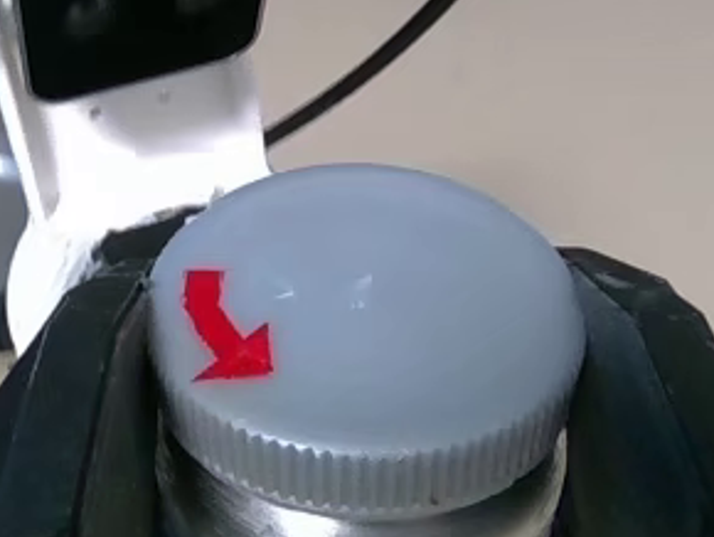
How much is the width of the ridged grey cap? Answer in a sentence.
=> The true width of the ridged grey cap is 4.8 centimeters.
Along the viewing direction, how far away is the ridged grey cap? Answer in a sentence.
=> The ridged grey cap appears at a camera distance of 10.8 centimeters.
